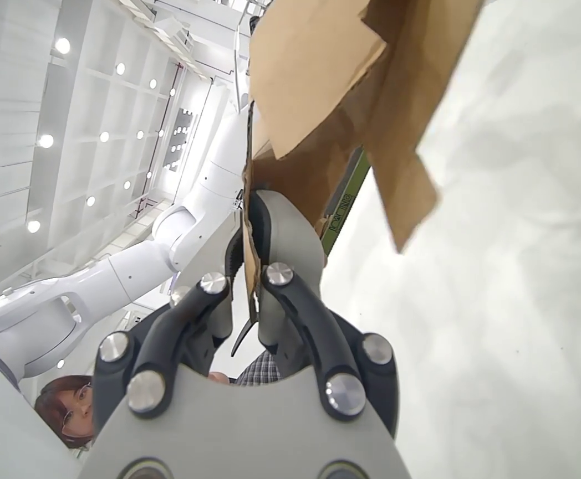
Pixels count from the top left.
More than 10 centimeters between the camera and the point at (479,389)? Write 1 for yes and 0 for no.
1
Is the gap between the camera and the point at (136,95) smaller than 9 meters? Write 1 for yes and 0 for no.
1
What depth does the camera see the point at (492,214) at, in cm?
about 30.3 centimeters
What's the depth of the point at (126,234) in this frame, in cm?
about 586.2 centimeters
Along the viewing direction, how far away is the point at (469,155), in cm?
about 34.7 centimeters
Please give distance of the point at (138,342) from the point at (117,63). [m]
about 5.680 meters
